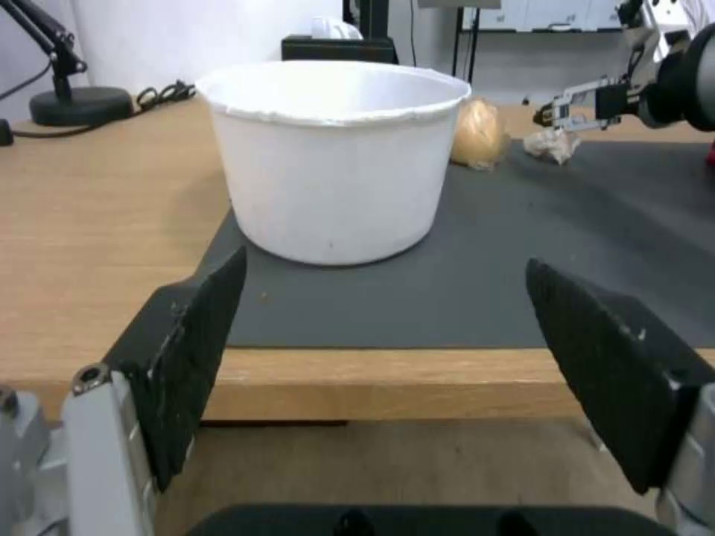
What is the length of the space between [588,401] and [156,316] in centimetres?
11.2

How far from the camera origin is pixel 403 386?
0.660 ft

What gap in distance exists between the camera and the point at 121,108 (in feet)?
1.969

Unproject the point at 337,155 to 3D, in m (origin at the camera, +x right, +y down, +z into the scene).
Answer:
(-0.011, -0.052, 0.225)

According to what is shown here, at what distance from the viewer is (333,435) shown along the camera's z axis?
1153 millimetres

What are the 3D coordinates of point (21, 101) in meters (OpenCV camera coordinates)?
(-0.665, -0.250, 0.719)

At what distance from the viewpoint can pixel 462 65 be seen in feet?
9.377

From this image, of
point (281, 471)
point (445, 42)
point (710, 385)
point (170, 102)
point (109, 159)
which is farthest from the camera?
point (445, 42)

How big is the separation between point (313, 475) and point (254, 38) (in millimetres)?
866

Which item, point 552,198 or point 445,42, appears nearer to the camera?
point 552,198

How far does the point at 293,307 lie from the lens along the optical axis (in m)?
0.240

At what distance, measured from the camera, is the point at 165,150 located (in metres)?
0.489

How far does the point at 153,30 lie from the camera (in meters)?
0.736

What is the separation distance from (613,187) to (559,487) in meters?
0.866

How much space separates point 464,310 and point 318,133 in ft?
0.414

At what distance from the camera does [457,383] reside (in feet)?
0.657

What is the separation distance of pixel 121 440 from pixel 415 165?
0.714 ft

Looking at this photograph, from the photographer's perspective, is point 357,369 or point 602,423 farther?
point 357,369

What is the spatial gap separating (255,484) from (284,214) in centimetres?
95.2

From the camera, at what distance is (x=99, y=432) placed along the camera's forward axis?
0.064m

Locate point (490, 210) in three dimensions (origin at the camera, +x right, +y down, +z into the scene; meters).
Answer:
(0.132, -0.043, 0.356)

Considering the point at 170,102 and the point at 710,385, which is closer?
the point at 710,385

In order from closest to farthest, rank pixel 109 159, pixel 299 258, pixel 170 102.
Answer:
pixel 299 258 → pixel 109 159 → pixel 170 102
